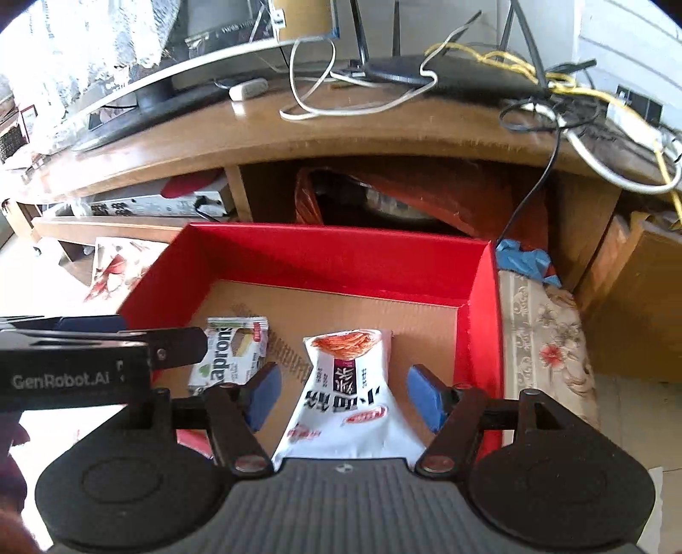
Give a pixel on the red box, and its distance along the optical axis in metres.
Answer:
(341,260), 0.267 metres

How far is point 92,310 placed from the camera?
1.020 feet

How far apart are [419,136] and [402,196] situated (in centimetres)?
10.9

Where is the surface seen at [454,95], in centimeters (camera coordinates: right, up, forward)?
(12.3, 22.4, 28.7)

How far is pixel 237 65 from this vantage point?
0.547 metres

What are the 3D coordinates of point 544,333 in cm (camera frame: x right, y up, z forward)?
(17.3, -3.2, 23.5)

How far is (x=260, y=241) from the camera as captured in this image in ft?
0.904

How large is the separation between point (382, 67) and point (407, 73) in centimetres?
5.1

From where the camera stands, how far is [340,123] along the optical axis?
9.94 inches

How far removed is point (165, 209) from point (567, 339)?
1.542ft

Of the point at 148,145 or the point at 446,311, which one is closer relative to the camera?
the point at 446,311

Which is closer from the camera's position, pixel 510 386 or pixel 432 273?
pixel 510 386

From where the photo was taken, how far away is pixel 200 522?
3.9 cm

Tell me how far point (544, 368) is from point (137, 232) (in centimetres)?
47.2

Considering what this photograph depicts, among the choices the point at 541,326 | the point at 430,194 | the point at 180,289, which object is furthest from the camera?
the point at 430,194

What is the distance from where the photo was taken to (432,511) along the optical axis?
4.4 cm

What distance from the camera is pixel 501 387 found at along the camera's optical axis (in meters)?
0.144

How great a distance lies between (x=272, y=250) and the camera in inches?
11.00
